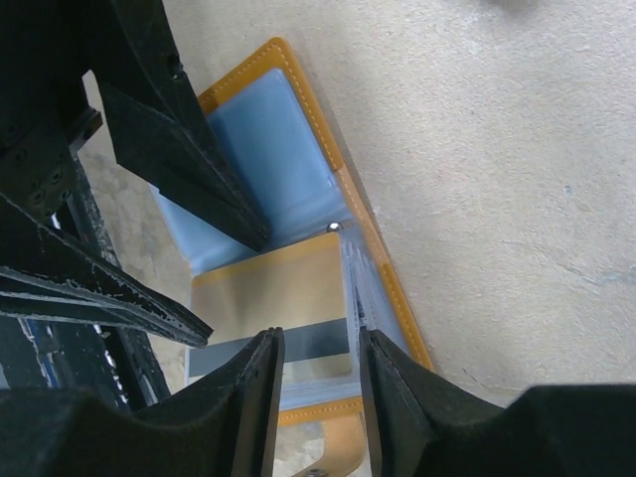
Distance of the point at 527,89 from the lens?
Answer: ~14.6 centimetres.
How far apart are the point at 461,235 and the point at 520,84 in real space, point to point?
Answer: ~5.6 centimetres.
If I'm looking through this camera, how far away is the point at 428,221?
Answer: ~16.8 centimetres.
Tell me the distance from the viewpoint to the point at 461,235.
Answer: ~16.3 centimetres.
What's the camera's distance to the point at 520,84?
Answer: ~14.6 centimetres.
